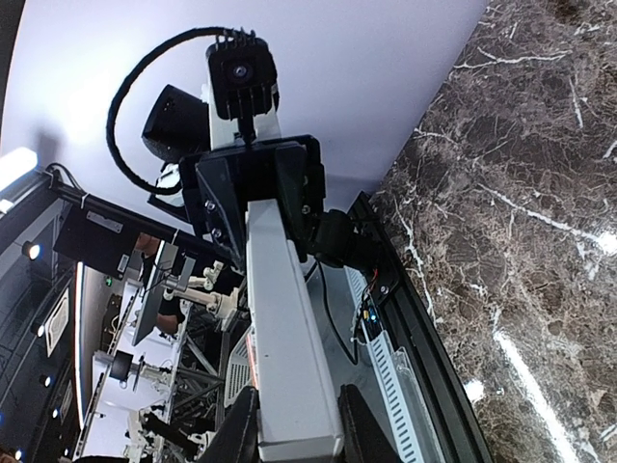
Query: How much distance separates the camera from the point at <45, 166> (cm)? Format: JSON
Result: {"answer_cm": 64.8}
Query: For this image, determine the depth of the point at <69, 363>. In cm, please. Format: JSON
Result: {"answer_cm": 431.9}
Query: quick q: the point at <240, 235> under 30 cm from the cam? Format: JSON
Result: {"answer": true}
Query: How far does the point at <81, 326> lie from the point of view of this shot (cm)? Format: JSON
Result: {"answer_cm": 454.8}
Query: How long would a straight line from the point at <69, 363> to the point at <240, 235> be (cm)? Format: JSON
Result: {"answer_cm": 604.5}
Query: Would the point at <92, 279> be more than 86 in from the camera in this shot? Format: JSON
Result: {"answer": true}
